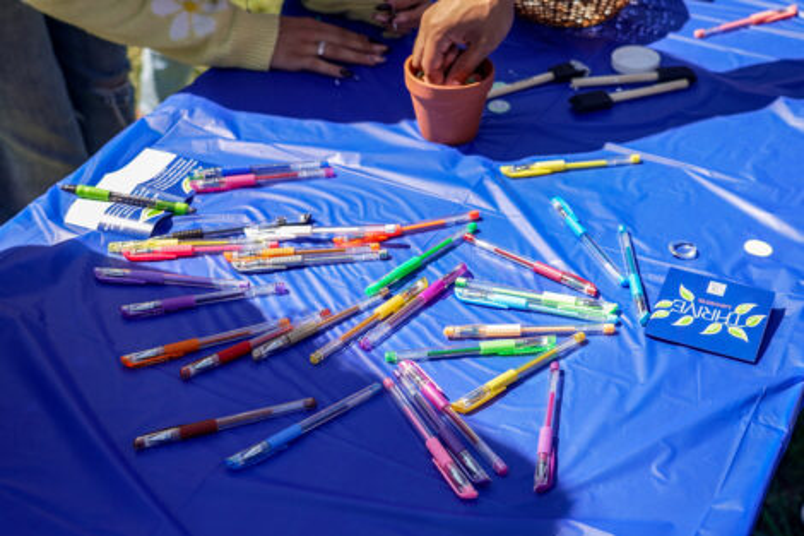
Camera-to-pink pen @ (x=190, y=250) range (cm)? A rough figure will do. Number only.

100

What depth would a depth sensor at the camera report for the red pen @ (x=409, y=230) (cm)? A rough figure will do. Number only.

102

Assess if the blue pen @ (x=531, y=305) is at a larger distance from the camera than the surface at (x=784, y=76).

No

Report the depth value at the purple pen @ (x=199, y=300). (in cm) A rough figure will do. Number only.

96

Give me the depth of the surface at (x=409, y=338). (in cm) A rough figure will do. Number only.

92

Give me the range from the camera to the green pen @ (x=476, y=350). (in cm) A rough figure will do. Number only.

91

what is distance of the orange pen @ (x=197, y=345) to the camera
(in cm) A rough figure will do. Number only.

91

